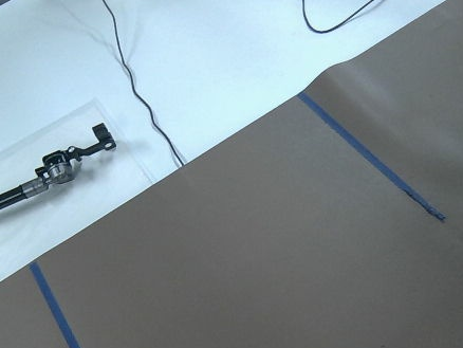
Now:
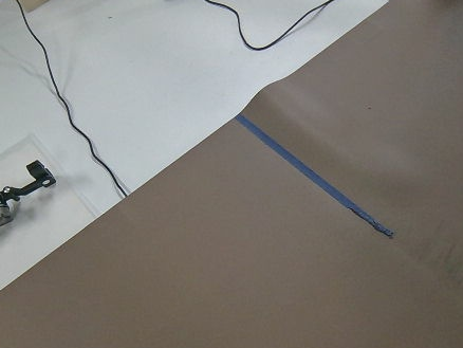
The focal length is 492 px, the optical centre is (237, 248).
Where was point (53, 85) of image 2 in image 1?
[119, 53]
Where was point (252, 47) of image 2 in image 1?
[315, 29]
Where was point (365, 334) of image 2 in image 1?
[410, 311]
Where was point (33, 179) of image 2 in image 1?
[96, 141]
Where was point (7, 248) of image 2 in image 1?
[68, 204]
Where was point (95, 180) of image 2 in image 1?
[154, 147]
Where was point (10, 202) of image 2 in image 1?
[73, 161]
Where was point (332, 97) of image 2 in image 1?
[394, 83]
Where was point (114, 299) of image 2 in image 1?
[171, 258]
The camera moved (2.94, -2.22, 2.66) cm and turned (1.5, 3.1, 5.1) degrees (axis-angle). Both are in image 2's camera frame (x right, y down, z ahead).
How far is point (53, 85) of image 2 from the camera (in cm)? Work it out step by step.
Match in image 1: (119, 53)
Lens distortion: small
Corrected for the turn = (119, 53) rotated by (-1.5, -3.1, -5.1) degrees = (75, 77)
Disparity in x = 75 − 53 = 22 px
Pixels from centre = 75 − 237 = -162 px
Depth = (focal length × move right − pixels from centre × move ahead) ÷ disparity = (492 × 2.94 − (-162) × 2.66) ÷ 22 = (1446.48 − (-430.92)) ÷ 22 = 1877.4 ÷ 22 = 85.3 cm
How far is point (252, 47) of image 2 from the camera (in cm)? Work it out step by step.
Match in image 1: (315, 29)
Lens distortion: small
Corrected for the turn = (315, 29) rotated by (-1.5, -3.1, -5.1) degrees = (268, 41)
Disparity in x = 268 − 252 = 16 px
Pixels from centre = 268 − 237 = 31 px
Depth = (focal length × move right − pixels from centre × move ahead) ÷ disparity = (492 × 2.94 − 31 × 2.66) ÷ 16 = (1446.48 − 82.46) ÷ 16 = 1364.02 ÷ 16 = 85.3 cm
